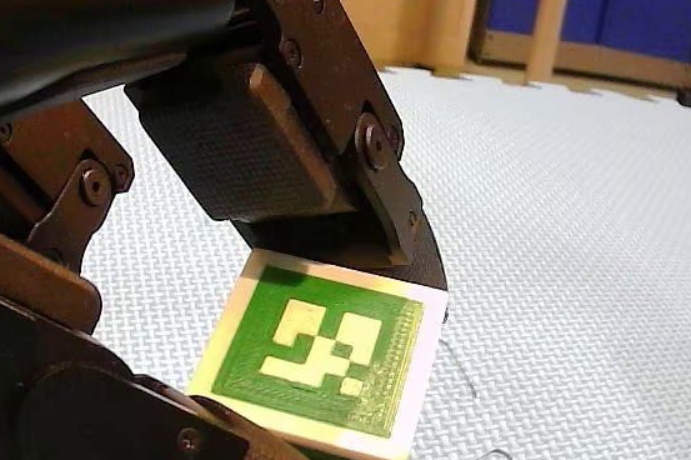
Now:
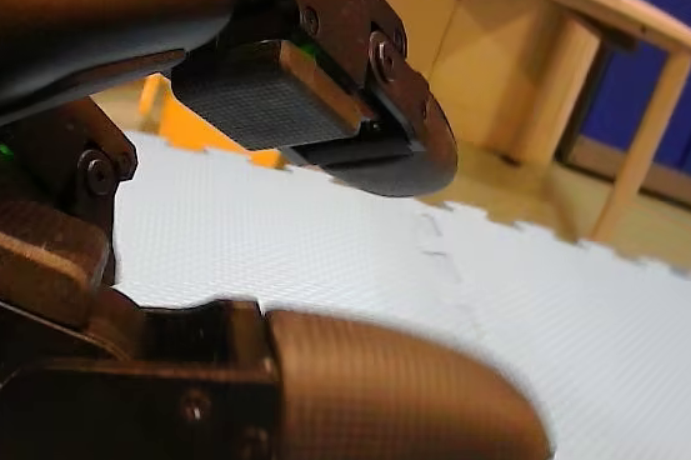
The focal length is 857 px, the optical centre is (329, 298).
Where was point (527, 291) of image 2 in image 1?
[410, 121]
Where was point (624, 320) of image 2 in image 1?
[527, 134]
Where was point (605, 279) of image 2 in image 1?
[500, 103]
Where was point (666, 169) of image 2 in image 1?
[584, 45]
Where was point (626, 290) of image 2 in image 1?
[527, 110]
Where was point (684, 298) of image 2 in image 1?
[595, 111]
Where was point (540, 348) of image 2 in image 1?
[429, 165]
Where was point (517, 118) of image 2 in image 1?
[421, 25]
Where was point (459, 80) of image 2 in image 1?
[354, 2]
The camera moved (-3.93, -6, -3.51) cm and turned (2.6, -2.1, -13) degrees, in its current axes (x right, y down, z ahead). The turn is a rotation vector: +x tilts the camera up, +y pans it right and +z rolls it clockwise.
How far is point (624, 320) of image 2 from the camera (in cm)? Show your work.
Match in image 1: (527, 134)
Lens distortion: too large to triangulate
Estimated depth: about 53.0 cm
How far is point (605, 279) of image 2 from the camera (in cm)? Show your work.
Match in image 1: (500, 103)
Lens distortion: too large to triangulate
Estimated depth: about 57.6 cm
